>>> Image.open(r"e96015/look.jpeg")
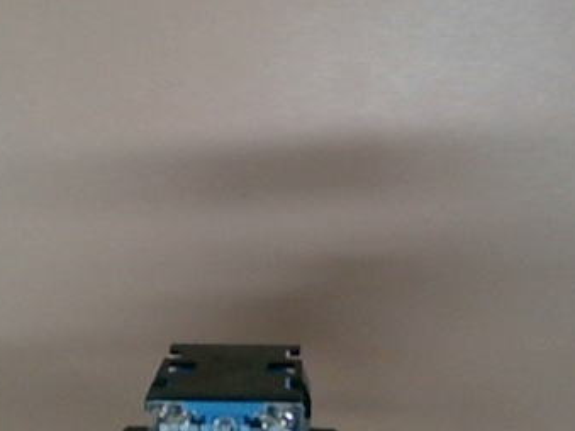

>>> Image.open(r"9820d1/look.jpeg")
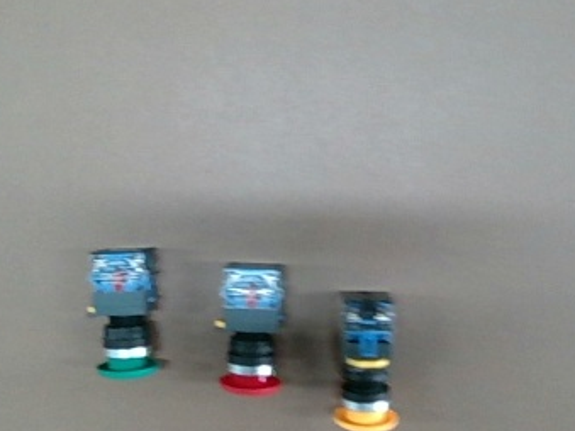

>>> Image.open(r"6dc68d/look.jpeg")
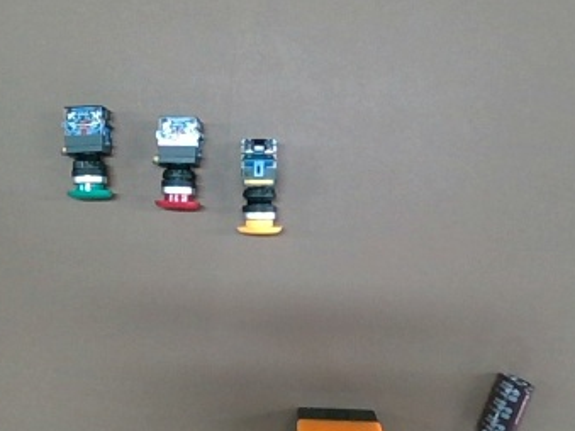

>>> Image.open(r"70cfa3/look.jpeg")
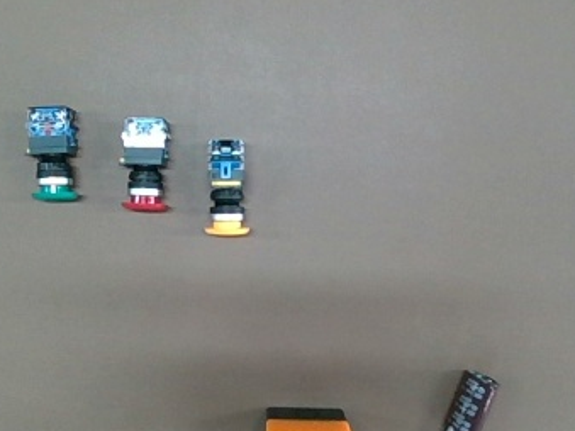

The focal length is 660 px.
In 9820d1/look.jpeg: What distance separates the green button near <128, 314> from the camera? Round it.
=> It's roughly 0.40 m from the lens.
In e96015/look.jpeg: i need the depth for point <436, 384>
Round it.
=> 0.35 m or so.
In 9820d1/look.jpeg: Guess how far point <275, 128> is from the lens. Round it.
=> Close to 0.41 m.
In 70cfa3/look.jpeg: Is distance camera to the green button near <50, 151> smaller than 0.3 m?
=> no
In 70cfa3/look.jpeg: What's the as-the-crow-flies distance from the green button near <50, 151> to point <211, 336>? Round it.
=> That's roughly 0.21 m.
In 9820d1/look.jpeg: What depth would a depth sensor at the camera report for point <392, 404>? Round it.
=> Somewhere near 0.42 m.
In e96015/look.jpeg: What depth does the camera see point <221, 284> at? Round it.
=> Point <221, 284> sits about 0.35 m away.
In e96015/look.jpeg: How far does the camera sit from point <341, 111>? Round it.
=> That's 0.33 m.
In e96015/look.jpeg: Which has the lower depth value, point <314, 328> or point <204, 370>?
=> point <204, 370>
